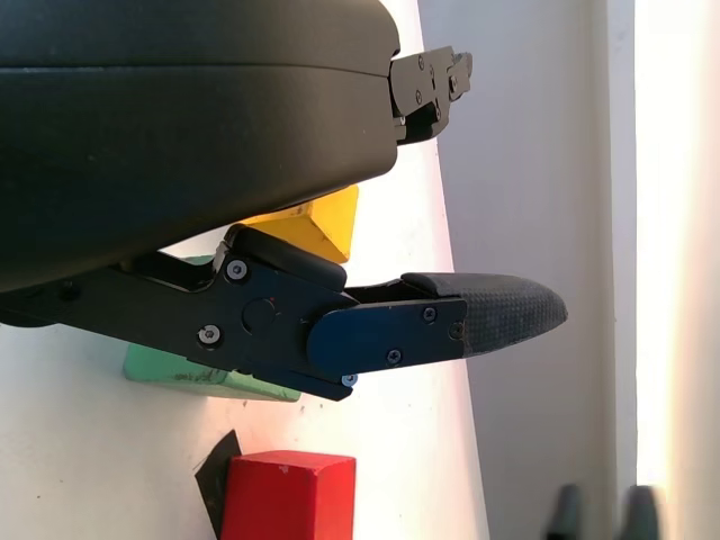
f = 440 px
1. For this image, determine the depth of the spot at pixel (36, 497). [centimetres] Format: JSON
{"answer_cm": 12.7}
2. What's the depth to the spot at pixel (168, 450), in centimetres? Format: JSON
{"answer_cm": 16.8}
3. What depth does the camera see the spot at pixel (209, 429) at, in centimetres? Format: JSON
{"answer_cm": 19.1}
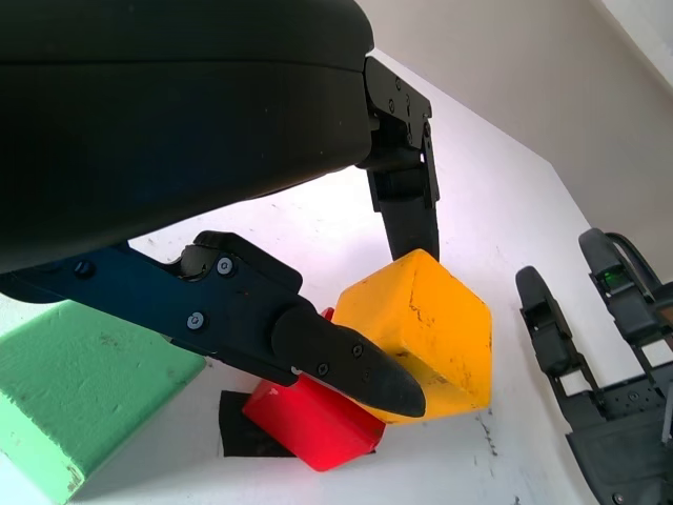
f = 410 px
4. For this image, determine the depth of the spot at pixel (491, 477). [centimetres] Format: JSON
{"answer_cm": 25.0}
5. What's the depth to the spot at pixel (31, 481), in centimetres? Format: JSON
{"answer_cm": 12.9}
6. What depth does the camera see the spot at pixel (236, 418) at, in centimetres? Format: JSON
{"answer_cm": 18.0}
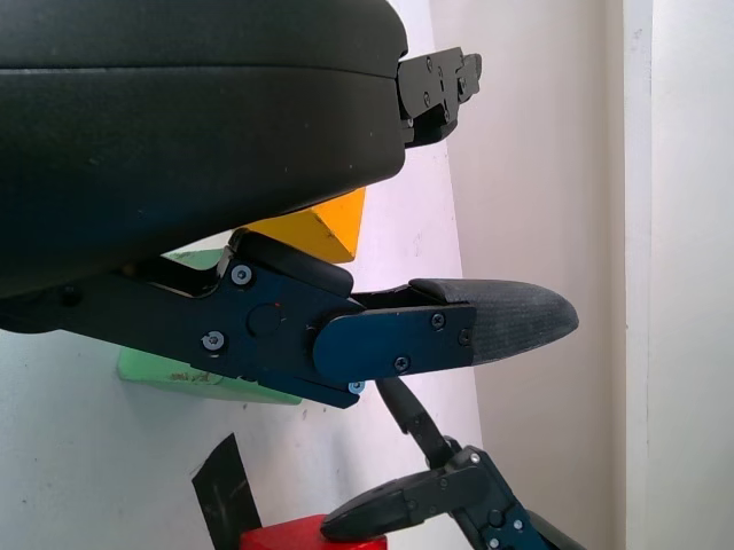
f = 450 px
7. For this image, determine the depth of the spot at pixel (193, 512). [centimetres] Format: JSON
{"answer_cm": 17.5}
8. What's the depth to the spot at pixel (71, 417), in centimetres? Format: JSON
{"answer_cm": 13.6}
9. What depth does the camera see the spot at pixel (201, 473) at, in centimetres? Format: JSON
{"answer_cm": 18.1}
